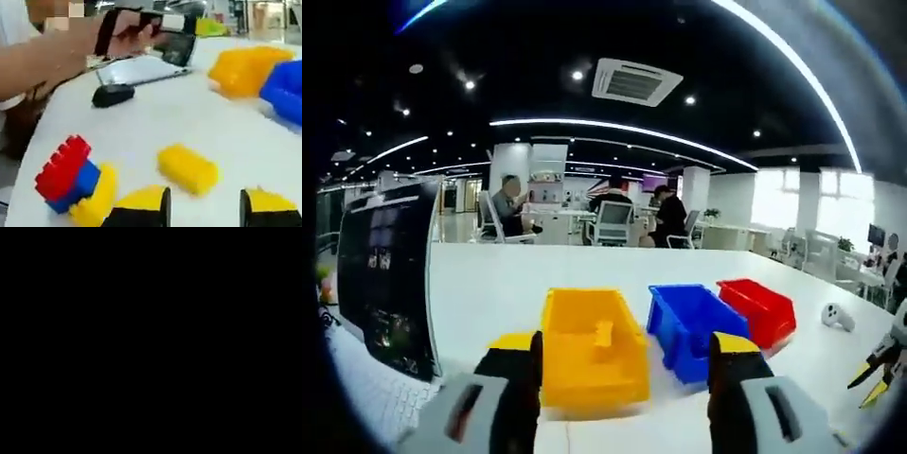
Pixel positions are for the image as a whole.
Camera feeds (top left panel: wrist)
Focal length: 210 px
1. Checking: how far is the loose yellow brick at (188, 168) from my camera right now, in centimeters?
About 20.0 cm from the camera.
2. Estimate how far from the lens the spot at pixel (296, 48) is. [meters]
The camera is 0.846 m from the spot at pixel (296, 48).
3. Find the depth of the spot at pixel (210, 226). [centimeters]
About 15.5 cm from the camera.
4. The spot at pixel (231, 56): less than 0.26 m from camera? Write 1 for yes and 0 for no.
0
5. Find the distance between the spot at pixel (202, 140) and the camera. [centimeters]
The spot at pixel (202, 140) sits about 27.7 cm away.
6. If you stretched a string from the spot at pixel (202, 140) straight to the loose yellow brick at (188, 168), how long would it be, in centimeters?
Close to 8.6 cm.
